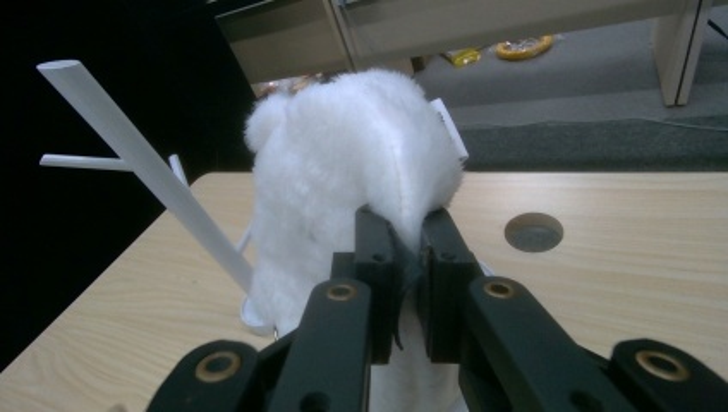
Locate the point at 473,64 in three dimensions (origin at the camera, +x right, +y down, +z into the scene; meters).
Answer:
(0.610, -0.787, 2.072)

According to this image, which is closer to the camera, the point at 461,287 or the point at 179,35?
the point at 461,287

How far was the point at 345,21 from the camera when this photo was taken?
1.550 meters

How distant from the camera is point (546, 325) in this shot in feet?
0.198

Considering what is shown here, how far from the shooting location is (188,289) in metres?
0.441

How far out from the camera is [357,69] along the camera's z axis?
167.1 cm

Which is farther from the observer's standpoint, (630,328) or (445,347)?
(630,328)

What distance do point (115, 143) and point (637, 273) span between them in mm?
383

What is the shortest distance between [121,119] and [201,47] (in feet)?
3.881

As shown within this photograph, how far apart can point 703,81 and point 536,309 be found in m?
1.833

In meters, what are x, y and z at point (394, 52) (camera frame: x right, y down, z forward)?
(0.130, -0.650, 1.578)

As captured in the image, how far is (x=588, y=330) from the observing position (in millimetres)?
261

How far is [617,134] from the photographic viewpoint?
1.313 m

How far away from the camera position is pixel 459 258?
3.08 inches

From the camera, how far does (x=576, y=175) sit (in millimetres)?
368

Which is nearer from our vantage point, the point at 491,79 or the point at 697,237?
the point at 697,237

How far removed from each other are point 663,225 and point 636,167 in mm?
1095
